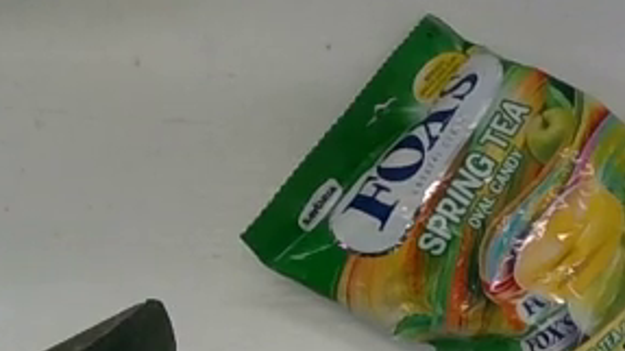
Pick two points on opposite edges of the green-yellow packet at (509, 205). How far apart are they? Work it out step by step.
Actual size ~ 11.7 cm
Edge pixels: (419, 340), (584, 94)
Apparent size = sqrt((584 - 419)**2 + (340 - 94)**2) = 296 px
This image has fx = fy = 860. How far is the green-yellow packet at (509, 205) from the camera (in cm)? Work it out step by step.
Distance = focal length * actual size / apparent size = 860 * 11.7 / 296 = 34.0 cm
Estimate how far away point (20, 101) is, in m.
0.359
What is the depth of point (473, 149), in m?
0.327
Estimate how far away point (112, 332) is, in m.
0.127
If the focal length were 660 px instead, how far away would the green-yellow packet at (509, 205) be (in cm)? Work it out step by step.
Distance = focal length * actual size / apparent size = 660 * 11.7 / 296 = 26.1 cm
